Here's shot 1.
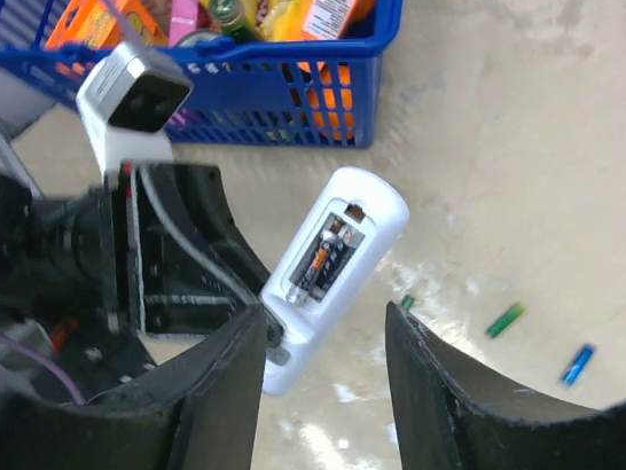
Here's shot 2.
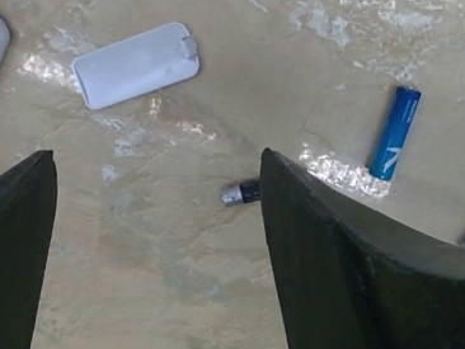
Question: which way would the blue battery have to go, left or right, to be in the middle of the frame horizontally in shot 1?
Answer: Left.

